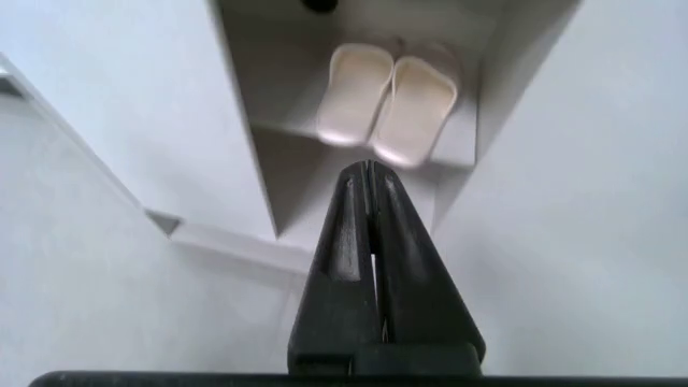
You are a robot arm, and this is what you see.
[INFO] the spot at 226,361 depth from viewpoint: 52.6 cm
